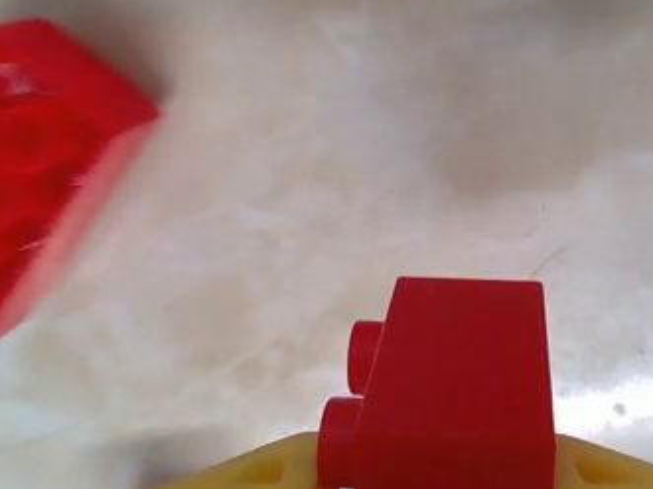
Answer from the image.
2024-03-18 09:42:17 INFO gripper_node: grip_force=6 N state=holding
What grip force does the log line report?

The log line reports a grip force of 6 N.

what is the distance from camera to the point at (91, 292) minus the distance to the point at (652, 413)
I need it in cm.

2.7 cm

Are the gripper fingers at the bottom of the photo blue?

No, they're yellow.

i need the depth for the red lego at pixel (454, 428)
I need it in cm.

7.8 cm

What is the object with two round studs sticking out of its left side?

It is a red toy building brick, like a Lego or Duplo block.

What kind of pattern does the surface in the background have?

Mottled, marble-like cream and beige

